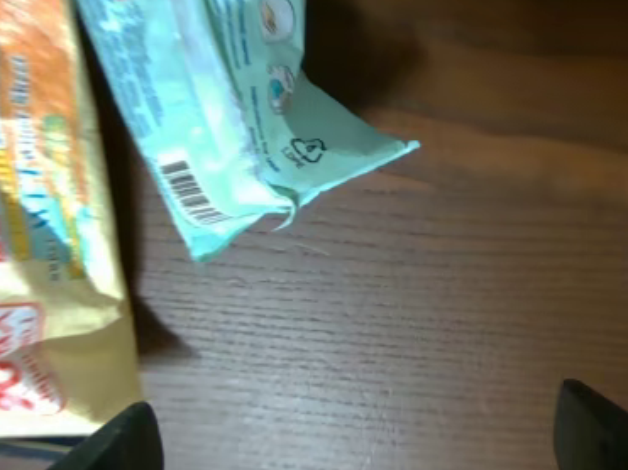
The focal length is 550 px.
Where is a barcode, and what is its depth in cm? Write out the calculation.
Pixel: (187, 191)
Endpoints: (165, 162), (214, 223)
Size in pixels = sqrt((214 - 165)^2 + (223 - 162)^2) = 78 px
Physical size ≈ 2.2 cm
Distance from the camera = focal length * physical size / size in pixels = 550 * 2.2 / 78 = 15.5 cm
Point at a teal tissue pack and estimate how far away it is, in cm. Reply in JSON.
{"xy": [190, 2], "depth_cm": 13.9}
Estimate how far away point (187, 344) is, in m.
0.20
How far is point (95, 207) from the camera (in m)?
0.17
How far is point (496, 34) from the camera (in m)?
0.17
